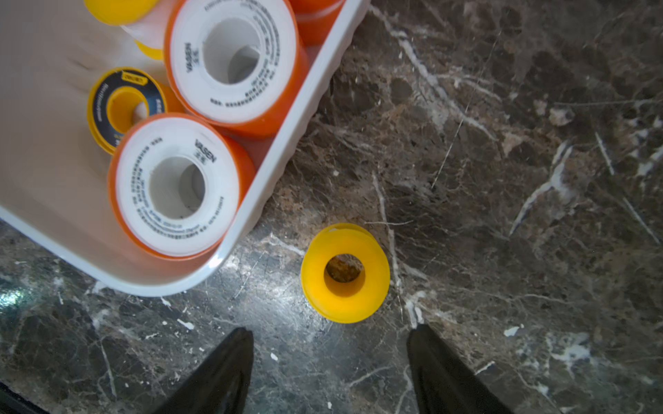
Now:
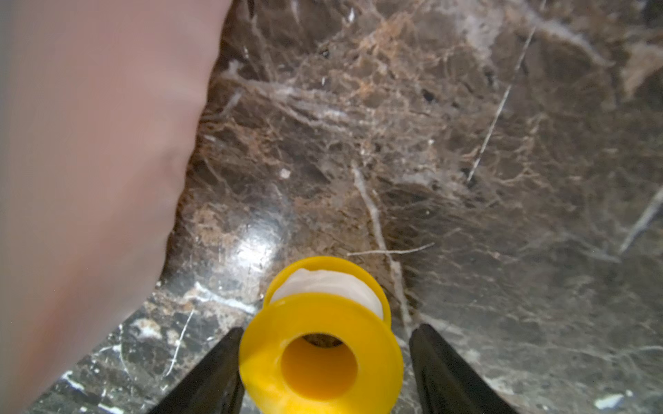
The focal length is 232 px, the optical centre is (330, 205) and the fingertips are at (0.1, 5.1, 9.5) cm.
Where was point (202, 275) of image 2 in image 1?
[276, 228]
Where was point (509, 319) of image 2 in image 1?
[453, 271]
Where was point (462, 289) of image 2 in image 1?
[427, 250]
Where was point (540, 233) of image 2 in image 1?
[469, 220]
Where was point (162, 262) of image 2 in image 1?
[259, 213]
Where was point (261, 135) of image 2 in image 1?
[326, 151]
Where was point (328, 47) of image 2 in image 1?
[366, 114]
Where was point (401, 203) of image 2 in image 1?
[396, 196]
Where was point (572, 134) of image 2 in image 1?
[482, 170]
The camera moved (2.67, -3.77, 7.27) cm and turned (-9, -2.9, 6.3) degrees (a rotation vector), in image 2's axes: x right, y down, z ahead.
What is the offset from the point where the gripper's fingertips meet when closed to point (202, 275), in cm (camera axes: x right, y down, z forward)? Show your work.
Same point in image 1: (276, 228)
Lens distortion: small
Corrected for the turn = (276, 228) rotated by (9, 2.9, -6.3) degrees = (289, 197)
Shift in x = 289 - 202 = 87 px
Pixels from centre = 289 - 330 = -41 px
Depth = (focal length * move right - pixels from centre * move ahead) / shift = (232 * 2.67 - (-41) * 7.27) / 87 = (619.44 - (-298.07)) / 87 = 917.51 / 87 = 10.5 cm
Right of the camera ~ -5.8 cm
Down from the camera ~ 3.0 cm
From the fingertips = (right, down, depth) - fingertips = (-5.8, 3.0, 10.5) - (0.1, 5.1, 9.5) = (-5.9, -2.1, 1.0) cm
Between the fingers? no
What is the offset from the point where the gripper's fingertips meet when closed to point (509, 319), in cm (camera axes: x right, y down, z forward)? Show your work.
Same point in image 1: (453, 271)
Lens distortion: small
Corrected for the turn = (453, 271) rotated by (9, 2.9, -6.3) degrees = (469, 220)
Shift in y = 220 - 319 = -99 px
Pixels from centre = 220 - 205 = 15 px
Depth = (focal length * move down - pixels from centre * move ahead) / shift = (232 * (-3.77) - 15 * 7.27) / (-99) = (-874.64 - 109.05) / (-99) = -983.69 / (-99) = 9.9 cm
Right of the camera ~ 7.7 cm
Down from the camera ~ 4.6 cm
From the fingertips = (right, down, depth) - fingertips = (7.7, 4.6, 9.9) - (0.1, 5.1, 9.5) = (7.6, -0.5, 0.4) cm
Between the fingers? no
